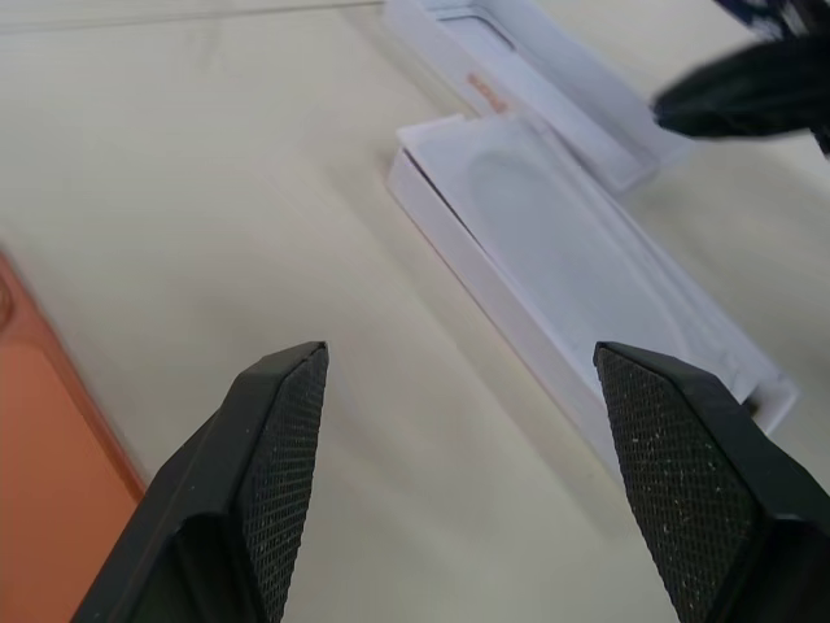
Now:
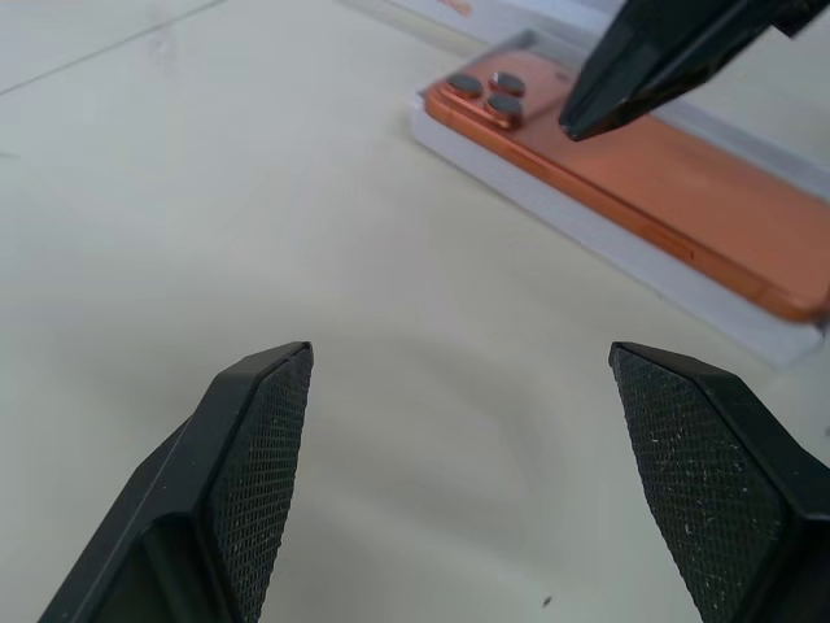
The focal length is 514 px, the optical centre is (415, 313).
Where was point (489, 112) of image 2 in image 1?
moved
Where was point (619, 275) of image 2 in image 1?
[564, 425]
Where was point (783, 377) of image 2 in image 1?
hidden
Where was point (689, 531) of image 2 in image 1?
on the gripper
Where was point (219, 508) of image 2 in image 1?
on the gripper
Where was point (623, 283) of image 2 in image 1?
[565, 435]
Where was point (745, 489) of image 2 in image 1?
on the gripper
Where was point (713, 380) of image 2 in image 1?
on the gripper
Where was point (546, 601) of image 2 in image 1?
out of view
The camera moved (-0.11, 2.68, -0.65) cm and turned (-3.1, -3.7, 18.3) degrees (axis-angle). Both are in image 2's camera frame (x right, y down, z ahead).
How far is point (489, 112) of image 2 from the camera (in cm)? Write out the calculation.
Same point in image 1: it moved, so can't triangulate
Estimated depth ≈ 21.1 cm
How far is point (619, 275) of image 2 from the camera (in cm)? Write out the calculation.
Same point in image 1: (564, 425)
Lens distortion: small
With the camera's turn undone = (564, 425) rotated by (3.1, 3.7, -18.3) degrees = (623, 341)
Disparity in y = 341 - 275 = 66 px
Pixels from centre = 341 - 313 = 28 px
Depth = (focal length · move down - pixels from centre · move ahead) / disparity = (514 · 2.68 - 28 · (-0.65)) / 66 = (1377.52 - (-18.2)) / 66 = 1395.72 / 66 = 21.1 cm
